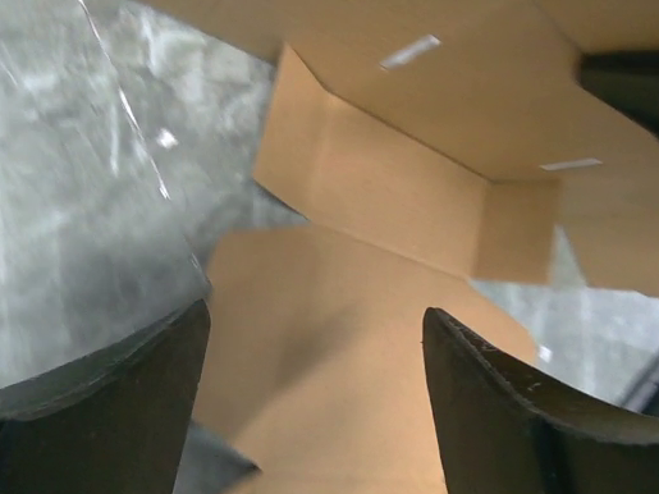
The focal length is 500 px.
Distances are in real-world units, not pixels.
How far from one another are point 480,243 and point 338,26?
146 millimetres

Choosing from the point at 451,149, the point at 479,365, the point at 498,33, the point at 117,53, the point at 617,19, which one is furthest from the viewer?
the point at 451,149

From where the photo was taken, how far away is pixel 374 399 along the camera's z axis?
227 millimetres

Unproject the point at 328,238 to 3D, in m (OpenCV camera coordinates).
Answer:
(-0.001, -0.004, 0.218)

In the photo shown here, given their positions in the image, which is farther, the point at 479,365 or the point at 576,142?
the point at 576,142

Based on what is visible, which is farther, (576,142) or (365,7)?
(576,142)

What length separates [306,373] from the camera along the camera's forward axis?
0.686 ft

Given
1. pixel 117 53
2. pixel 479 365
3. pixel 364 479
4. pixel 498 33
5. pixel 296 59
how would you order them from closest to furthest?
1. pixel 479 365
2. pixel 498 33
3. pixel 117 53
4. pixel 296 59
5. pixel 364 479

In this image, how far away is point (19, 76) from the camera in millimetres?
160

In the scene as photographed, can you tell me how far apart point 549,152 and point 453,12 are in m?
0.099

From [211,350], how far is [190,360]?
0.188ft

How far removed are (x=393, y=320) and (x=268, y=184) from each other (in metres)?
0.090

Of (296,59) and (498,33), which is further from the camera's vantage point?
(296,59)

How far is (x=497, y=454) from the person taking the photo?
8.0 centimetres

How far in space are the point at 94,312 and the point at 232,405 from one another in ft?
0.201

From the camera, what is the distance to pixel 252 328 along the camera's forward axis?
7.77 inches

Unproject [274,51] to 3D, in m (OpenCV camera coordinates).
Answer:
(-0.022, -0.077, 0.199)

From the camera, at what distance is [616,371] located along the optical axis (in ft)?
1.125

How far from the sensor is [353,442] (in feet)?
0.721

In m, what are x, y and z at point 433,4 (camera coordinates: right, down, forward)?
(0.031, -0.072, 0.149)

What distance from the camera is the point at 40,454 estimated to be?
6.6cm

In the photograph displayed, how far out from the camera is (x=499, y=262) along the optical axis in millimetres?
261

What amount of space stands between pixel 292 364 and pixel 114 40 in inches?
5.44
